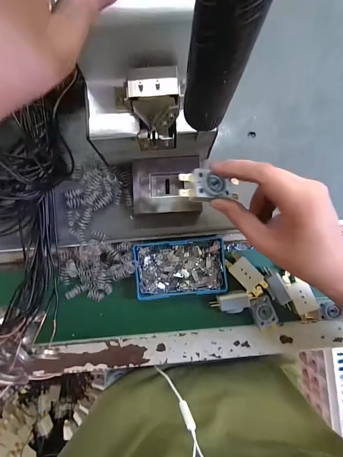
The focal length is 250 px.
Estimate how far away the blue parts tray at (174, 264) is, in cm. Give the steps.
Endpoints: (135, 272), (225, 264)
True size ≈ 11.8 cm
Size in the image = √((225 − 135)² + (272 − 264)²) = 90 px
Distance = focal length × true size ÷ size in the image = 250 × 11.8 ÷ 90 = 32.8 cm
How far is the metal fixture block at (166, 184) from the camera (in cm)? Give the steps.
Endpoints: (133, 203), (202, 203)
True size ≈ 8.3 cm
Size in the image = 202 − 133 = 69 px
Distance = focal length × true size ÷ size in the image = 250 × 8.3 ÷ 69 = 30.1 cm
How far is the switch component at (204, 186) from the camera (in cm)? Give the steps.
Endpoints: (179, 180), (238, 181)
True size ≈ 5.5 cm
Size in the image = √((238 − 179)² + (181 − 180)²) = 59 px
Distance = focal length × true size ÷ size in the image = 250 × 5.5 ÷ 59 = 23.3 cm
